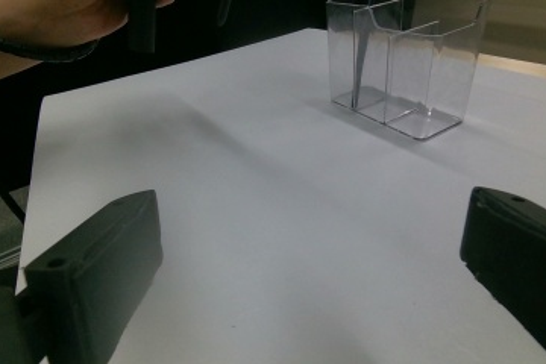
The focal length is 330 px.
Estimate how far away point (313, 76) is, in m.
0.43
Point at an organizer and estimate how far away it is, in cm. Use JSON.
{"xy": [401, 62], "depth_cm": 25.8}
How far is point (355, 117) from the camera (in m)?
0.33
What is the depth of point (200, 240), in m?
0.22
